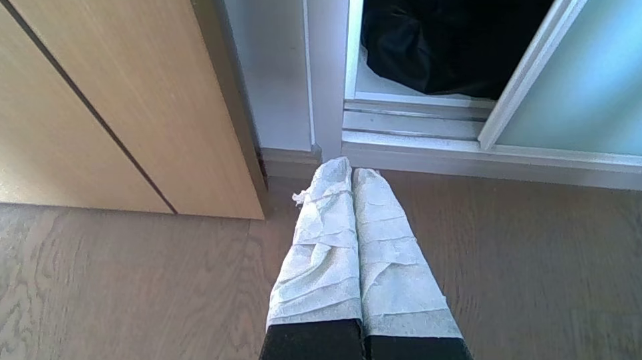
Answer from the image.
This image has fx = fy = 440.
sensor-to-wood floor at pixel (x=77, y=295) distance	28.0 inches
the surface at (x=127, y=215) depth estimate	30.6 inches
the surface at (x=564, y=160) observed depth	29.9 inches
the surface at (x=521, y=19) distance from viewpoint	30.5 inches
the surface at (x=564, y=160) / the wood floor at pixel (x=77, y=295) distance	34.0 inches
